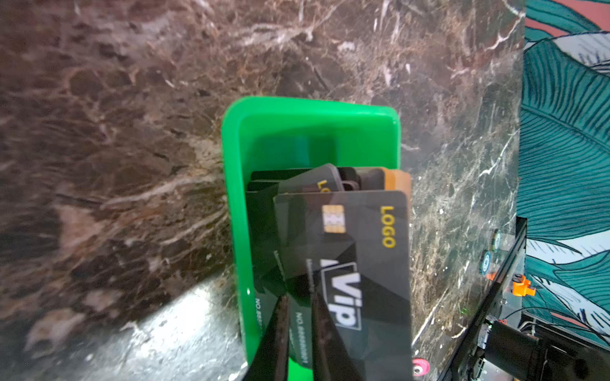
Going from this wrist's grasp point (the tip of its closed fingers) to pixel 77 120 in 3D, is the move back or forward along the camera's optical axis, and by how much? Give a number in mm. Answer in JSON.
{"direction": "back", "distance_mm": 18}

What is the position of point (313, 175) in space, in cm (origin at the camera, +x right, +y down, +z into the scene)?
(0.6, -0.3, 9.3)

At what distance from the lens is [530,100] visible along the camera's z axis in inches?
17.08

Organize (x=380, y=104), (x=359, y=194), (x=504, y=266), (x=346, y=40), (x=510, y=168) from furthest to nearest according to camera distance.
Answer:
(x=504, y=266), (x=510, y=168), (x=380, y=104), (x=346, y=40), (x=359, y=194)

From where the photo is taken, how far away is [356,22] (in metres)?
0.145

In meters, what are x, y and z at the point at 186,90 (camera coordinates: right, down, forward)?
(-0.049, -0.038, 0.094)

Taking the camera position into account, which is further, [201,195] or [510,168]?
[510,168]

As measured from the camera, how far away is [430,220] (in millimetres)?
237

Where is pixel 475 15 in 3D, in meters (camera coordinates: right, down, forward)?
(0.204, -0.182, 0.246)

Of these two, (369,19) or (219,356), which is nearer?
(219,356)

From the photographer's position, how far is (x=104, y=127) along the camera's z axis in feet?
0.263

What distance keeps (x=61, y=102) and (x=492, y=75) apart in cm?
43.2

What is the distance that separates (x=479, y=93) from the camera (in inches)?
10.87

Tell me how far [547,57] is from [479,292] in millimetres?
423

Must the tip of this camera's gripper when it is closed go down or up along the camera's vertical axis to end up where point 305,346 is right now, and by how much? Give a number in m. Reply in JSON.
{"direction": "down", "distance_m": 0.019}

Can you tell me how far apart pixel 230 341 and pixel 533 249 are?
0.738 m

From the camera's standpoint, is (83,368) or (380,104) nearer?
(83,368)

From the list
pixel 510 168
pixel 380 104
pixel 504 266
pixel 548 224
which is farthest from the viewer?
pixel 548 224

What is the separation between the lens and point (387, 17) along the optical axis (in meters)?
0.162

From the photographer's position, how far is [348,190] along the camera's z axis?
0.311 ft

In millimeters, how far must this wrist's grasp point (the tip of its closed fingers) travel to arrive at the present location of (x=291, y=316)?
7

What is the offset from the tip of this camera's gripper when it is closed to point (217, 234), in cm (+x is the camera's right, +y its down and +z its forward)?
(-4.0, -2.7, 1.3)

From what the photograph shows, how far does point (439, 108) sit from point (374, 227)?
0.203 meters

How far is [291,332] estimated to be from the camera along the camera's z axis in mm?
100

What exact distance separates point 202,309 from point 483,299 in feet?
1.598

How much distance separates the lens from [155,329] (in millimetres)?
97

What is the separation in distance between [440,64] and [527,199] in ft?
1.649
